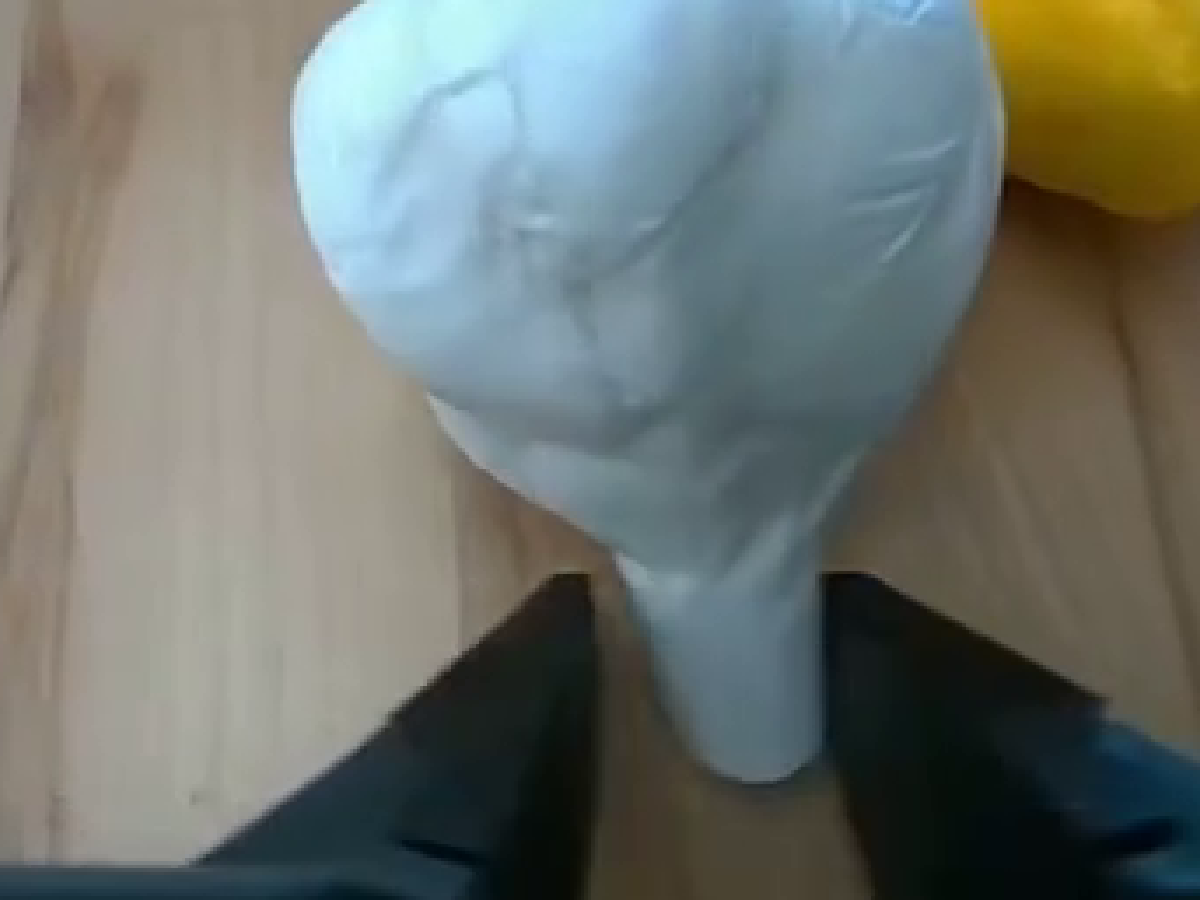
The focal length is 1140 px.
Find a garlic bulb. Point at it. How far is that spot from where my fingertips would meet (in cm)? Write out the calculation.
Where the fingertips would meet: pixel (705, 643), depth ≈ 11.0 cm
Garlic bulb: pixel (648, 117), depth ≈ 6.6 cm
Forward = object depth - fingertip depth = 6.6 - 11.0 = -4.4 cm
Right of the fingertips ≈ -0.7 cm
Down from the fingertips ≈ -3.8 cm
Total distance = sqrt(forward^2 + right^2 + down^2) = sqrt((-4.4)^2 + (-0.7)^2 + (-3.8)^2) = 5.9 cm
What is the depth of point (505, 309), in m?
0.07
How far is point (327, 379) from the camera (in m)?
0.12
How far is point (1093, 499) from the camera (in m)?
0.12
